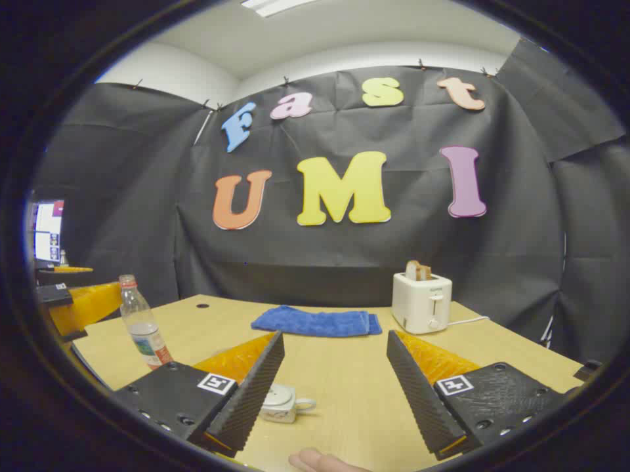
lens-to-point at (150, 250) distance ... 0.85 metres
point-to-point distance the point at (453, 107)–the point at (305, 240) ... 0.92 metres
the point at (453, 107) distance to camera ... 0.62 metres
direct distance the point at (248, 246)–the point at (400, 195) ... 0.66 metres
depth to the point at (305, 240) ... 0.85 metres
